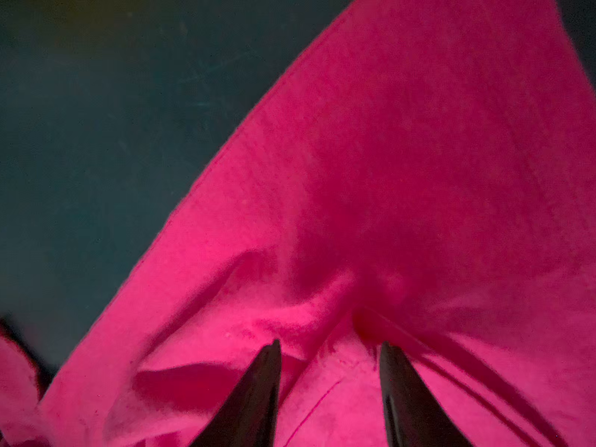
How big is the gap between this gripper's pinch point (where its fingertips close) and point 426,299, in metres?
0.05

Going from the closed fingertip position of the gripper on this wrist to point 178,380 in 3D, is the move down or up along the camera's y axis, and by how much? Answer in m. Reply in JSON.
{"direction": "down", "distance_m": 0.045}

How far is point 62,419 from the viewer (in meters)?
0.27

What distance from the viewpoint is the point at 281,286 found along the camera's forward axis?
12.0cm

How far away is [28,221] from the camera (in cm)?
21.5

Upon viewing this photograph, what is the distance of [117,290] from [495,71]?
0.773ft

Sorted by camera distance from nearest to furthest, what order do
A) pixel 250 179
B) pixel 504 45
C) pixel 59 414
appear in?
pixel 504 45, pixel 250 179, pixel 59 414

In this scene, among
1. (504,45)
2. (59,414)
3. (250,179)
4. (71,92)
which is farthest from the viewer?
(59,414)

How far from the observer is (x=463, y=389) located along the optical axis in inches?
3.90

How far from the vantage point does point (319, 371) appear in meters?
0.12

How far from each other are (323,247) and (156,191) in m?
0.10

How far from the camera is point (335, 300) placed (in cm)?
11.3

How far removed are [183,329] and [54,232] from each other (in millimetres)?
133

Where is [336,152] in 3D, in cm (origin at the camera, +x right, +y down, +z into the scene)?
(1.6, -2.7, 9.9)

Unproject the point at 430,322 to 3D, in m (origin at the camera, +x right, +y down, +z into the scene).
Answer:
(0.055, 0.038, 0.099)

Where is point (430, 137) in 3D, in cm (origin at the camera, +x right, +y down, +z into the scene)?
(4.7, -2.8, 8.5)

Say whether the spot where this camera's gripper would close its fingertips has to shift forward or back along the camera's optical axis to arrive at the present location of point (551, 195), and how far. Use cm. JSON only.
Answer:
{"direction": "back", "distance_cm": 2.0}

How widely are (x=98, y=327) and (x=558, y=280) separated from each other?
0.917ft

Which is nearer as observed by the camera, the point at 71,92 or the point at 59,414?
the point at 71,92

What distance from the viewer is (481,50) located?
0.244 feet

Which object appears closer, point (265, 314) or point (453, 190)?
point (453, 190)

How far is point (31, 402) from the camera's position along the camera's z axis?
0.920 ft

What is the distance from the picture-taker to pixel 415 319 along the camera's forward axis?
101mm

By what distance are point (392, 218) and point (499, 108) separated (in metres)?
0.05

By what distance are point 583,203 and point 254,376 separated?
0.12 meters

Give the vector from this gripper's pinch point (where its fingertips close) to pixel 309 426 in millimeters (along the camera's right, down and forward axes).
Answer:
(-2, 52, 40)

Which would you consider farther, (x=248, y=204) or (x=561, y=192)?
(x=248, y=204)
